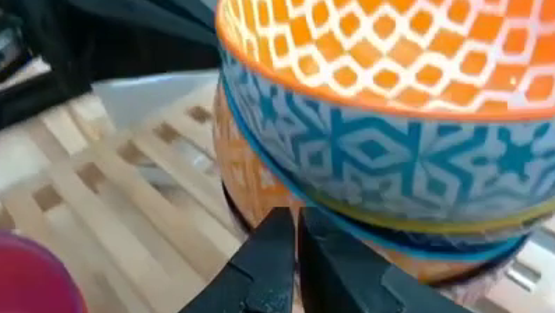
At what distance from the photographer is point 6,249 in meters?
0.170

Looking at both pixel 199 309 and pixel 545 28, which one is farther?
pixel 545 28

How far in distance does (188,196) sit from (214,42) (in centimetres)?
10.7

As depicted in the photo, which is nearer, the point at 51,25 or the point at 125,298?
the point at 51,25

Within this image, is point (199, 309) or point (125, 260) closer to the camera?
point (199, 309)

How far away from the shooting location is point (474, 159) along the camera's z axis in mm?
89

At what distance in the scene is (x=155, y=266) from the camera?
0.721ft

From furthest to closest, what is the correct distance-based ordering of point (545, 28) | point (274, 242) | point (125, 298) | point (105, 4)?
point (125, 298), point (105, 4), point (545, 28), point (274, 242)

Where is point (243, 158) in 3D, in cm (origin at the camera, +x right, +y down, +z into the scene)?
(-1.0, 0.1, 13.1)

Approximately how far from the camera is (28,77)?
68.9 centimetres

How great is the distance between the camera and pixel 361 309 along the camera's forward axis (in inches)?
2.55

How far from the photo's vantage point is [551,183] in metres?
0.098

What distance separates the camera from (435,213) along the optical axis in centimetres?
10.3

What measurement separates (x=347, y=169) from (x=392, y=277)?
3.2cm

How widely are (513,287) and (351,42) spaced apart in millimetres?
113

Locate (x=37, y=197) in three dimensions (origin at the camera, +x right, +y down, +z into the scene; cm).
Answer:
(-14.1, 2.4, 26.1)

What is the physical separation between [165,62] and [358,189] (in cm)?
11.4

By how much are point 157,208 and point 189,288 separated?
0.057 metres

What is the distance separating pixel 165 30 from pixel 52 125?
504mm

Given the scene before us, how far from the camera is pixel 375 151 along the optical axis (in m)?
0.092

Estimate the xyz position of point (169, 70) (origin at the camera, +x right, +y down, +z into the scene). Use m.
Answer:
(-0.045, -0.036, 0.189)

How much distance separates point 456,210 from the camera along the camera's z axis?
0.102 m

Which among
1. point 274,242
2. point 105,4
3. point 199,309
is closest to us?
point 199,309
